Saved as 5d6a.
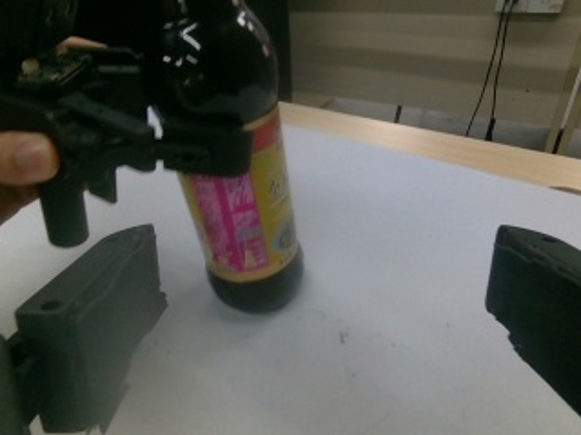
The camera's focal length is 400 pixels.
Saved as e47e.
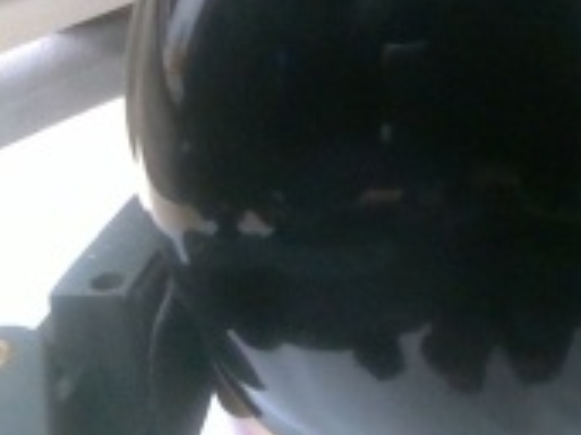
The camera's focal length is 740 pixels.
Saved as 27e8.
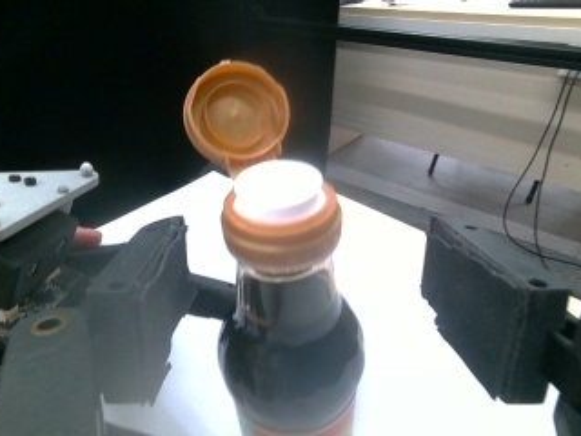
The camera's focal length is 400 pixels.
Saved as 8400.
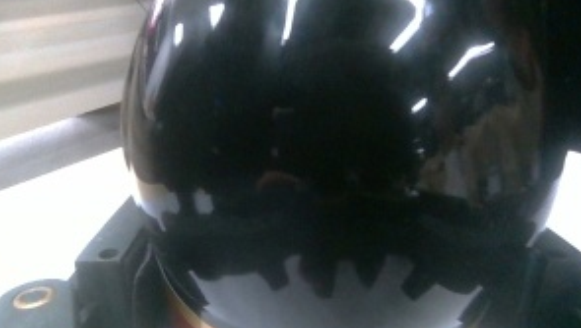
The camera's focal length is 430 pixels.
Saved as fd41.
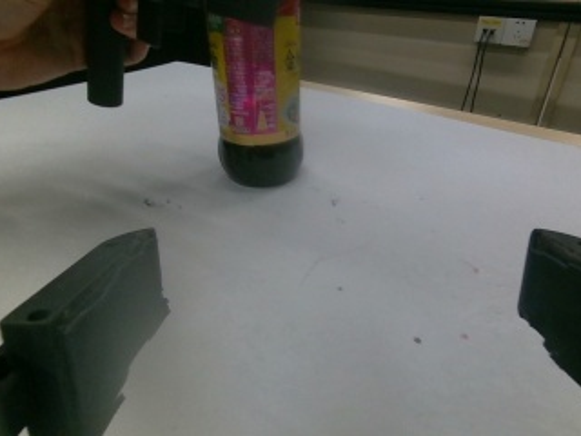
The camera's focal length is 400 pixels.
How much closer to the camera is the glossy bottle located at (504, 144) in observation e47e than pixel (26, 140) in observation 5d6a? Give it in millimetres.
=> 107 millimeters.
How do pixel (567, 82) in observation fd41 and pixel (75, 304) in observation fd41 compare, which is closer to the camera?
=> Pixel (75, 304) in observation fd41.
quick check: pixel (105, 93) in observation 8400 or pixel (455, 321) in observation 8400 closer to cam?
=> Pixel (455, 321) in observation 8400.
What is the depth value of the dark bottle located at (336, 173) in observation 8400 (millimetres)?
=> Approx. 49 millimeters.
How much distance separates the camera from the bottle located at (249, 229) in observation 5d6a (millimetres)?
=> Approx. 211 millimeters.
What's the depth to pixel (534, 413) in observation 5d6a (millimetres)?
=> Approx. 190 millimeters.
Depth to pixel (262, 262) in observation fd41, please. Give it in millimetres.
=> Approx. 223 millimeters.
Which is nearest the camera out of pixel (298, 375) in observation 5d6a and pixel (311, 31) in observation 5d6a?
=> Pixel (298, 375) in observation 5d6a.
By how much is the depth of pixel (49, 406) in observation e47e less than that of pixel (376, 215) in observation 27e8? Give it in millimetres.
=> 476 millimeters.
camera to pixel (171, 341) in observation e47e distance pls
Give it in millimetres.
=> Approx. 85 millimeters.
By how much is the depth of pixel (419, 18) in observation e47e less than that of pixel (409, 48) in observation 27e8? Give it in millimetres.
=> 978 millimeters.
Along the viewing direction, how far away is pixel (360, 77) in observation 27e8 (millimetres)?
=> Approx. 1591 millimeters.
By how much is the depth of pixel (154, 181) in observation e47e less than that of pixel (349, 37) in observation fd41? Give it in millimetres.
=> 1502 millimeters.
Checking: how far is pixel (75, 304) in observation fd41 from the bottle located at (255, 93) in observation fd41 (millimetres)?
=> Approx. 212 millimeters.
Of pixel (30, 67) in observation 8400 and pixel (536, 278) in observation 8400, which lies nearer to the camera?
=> Pixel (536, 278) in observation 8400.
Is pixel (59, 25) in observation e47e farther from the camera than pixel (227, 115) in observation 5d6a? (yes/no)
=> Yes.
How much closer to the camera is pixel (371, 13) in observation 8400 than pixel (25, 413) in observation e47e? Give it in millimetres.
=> 20 millimeters.
